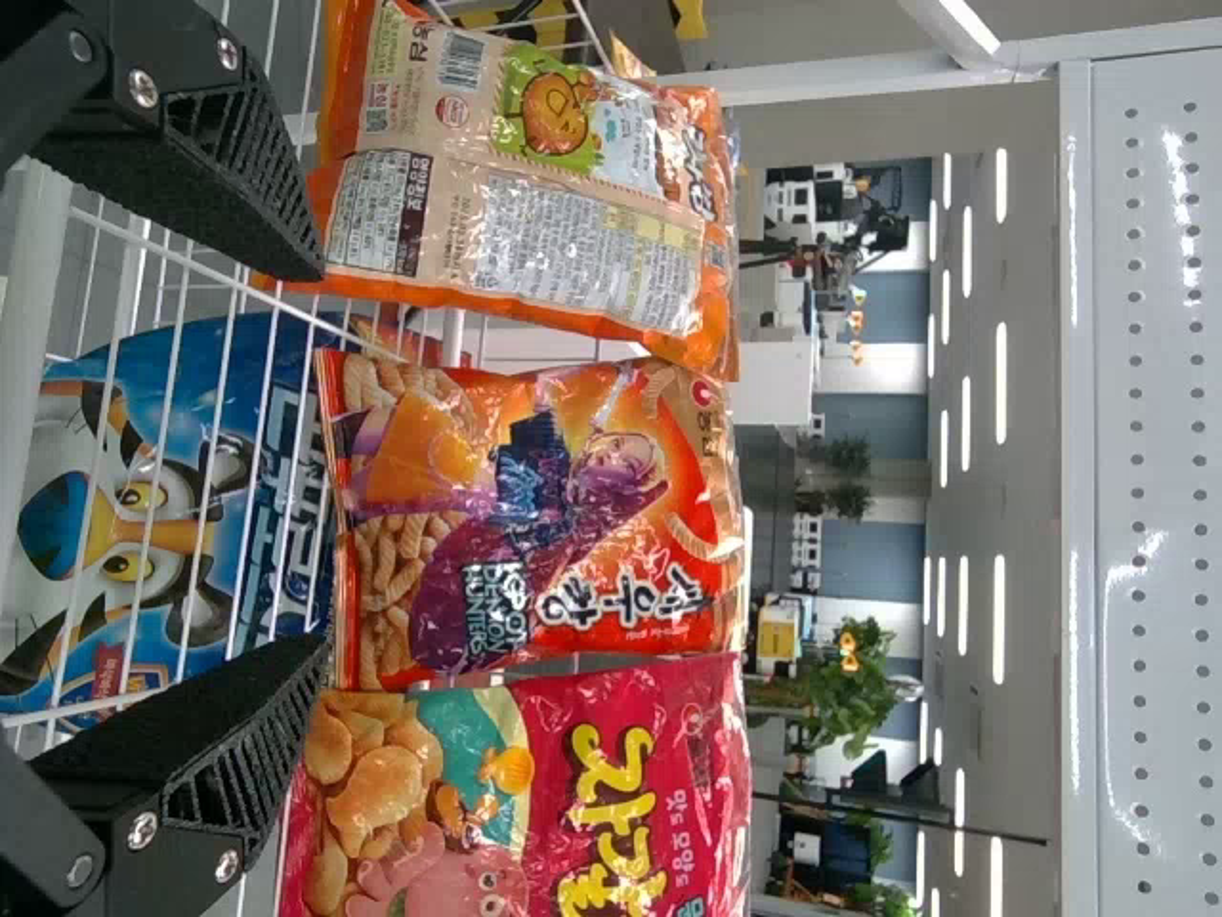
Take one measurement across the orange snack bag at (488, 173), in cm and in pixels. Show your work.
Physical size ~ 21.1 cm
Endpoints: (320, 138), (731, 224)
Size in pixels = sqrt((731 - 320)**2 + (224 - 138)**2) = 420 px
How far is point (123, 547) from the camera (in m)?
0.393
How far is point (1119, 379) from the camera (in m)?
0.358
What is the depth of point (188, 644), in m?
0.386
